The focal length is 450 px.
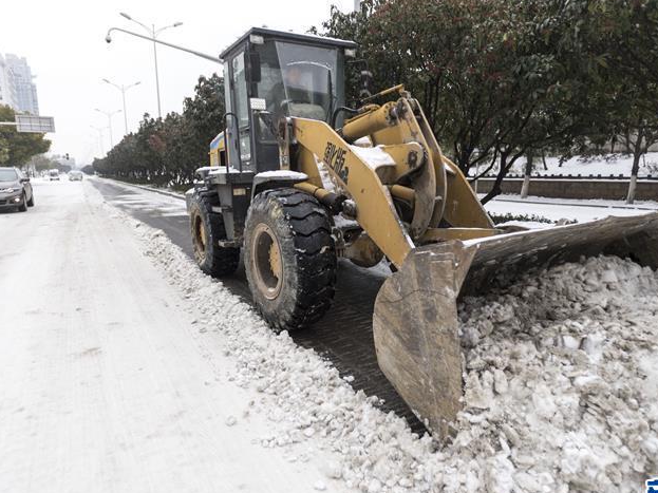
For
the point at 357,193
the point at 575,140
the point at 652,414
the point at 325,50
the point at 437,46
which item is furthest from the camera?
the point at 575,140

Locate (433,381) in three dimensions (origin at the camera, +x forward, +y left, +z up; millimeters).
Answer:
(2303, -536, -691)

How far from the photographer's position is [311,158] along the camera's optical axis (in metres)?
4.38

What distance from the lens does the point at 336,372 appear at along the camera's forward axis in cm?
316

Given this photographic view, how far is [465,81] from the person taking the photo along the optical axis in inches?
260

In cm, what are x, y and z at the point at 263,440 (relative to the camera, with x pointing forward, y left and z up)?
(252, 36, -108)

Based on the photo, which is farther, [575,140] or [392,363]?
[575,140]

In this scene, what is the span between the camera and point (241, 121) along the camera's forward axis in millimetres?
5463

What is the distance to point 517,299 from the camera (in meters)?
2.73

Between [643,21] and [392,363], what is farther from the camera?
[643,21]

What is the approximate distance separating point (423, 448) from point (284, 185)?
2.92 metres

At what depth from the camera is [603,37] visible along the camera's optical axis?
15.0 feet

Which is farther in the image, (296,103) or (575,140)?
(575,140)

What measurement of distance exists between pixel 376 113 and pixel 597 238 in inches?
78.8

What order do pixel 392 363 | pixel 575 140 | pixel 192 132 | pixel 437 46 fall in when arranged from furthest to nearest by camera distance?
pixel 192 132 > pixel 575 140 > pixel 437 46 > pixel 392 363

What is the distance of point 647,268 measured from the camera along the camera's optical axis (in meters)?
2.95

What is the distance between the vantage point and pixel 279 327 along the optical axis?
3.84m

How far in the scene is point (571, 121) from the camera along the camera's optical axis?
21.6 ft

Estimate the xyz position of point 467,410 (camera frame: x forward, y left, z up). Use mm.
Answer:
(2173, -670, -791)

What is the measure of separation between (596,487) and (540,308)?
1090 mm

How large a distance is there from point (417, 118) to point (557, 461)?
2682 millimetres

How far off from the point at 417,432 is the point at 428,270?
95 centimetres

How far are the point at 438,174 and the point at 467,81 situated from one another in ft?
12.2
